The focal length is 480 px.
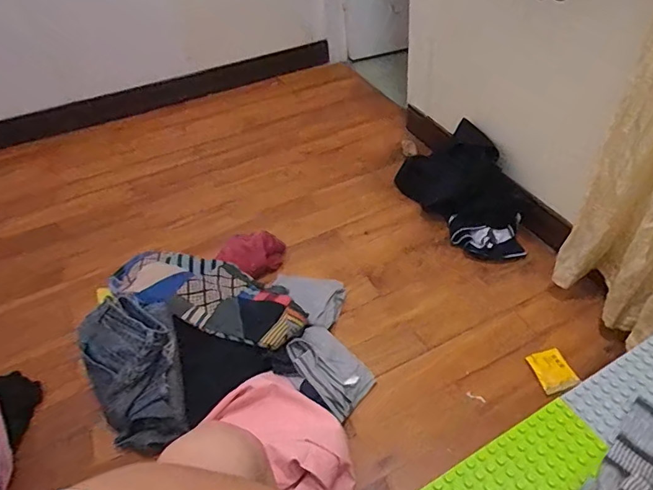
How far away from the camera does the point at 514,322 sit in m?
1.027

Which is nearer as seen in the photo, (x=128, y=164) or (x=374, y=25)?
(x=128, y=164)

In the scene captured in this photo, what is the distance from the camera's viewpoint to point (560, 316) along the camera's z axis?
1013 mm

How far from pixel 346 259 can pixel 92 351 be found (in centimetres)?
58.8

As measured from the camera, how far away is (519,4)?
107.2 centimetres

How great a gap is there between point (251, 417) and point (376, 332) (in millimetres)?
316

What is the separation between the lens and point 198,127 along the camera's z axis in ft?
5.556

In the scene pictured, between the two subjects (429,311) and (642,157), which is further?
(429,311)

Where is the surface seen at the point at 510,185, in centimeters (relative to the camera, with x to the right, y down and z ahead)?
(46.1, -15.0, 116.5)

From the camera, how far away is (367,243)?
4.115 ft

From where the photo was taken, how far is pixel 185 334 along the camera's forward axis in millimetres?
954

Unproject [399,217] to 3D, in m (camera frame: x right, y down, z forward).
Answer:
(0.201, -0.075, 1.288)

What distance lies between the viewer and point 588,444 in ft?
1.778

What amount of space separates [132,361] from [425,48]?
109.4 cm

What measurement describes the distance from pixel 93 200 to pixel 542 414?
1379mm

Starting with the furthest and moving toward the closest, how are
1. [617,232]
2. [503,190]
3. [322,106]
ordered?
[322,106] > [503,190] > [617,232]

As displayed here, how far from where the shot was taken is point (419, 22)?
52.28 inches

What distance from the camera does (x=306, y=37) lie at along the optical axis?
1.937 m

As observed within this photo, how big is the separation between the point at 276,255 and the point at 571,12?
2.888 ft

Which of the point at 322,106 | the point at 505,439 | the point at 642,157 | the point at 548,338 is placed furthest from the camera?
the point at 322,106

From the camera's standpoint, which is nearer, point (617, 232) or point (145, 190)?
point (617, 232)

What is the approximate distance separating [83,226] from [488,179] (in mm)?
1122

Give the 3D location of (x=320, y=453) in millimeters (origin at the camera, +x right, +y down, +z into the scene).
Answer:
(-9, 337, 775)
